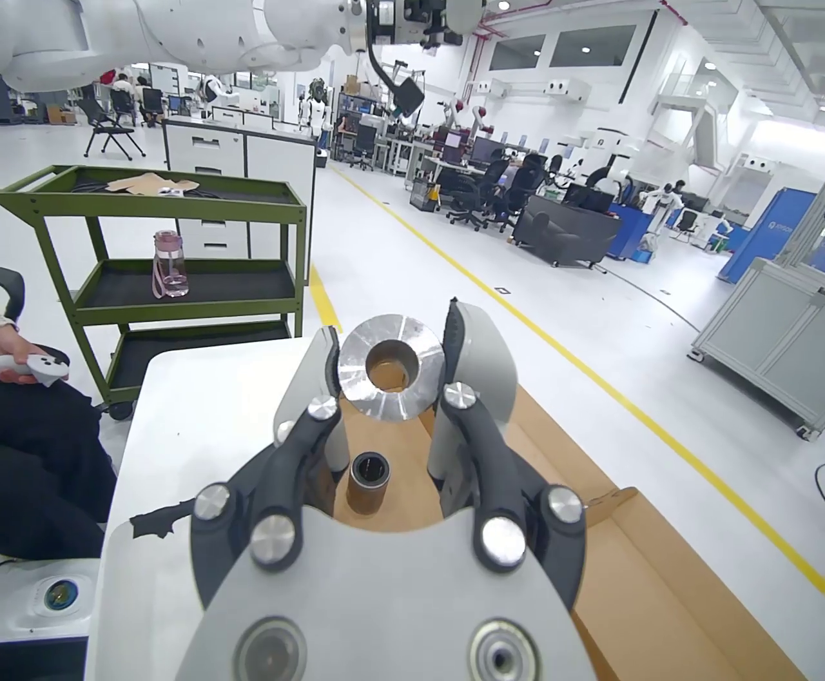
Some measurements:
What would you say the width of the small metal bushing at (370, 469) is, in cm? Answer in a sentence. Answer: The physical width of the small metal bushing at (370, 469) comes out to 4.6 cm.
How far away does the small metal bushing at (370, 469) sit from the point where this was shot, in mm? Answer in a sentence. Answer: The depth of the small metal bushing at (370, 469) is 403 mm.
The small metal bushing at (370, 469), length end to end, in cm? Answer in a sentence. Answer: The actual length of the small metal bushing at (370, 469) is close to 8.2 cm.
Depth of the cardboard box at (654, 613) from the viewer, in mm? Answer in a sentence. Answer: Measured from the camera, the cardboard box at (654, 613) is 323 mm away.
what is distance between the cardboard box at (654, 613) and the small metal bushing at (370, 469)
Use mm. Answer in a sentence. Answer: The real-world distance between the cardboard box at (654, 613) and the small metal bushing at (370, 469) is approximately 382 mm.
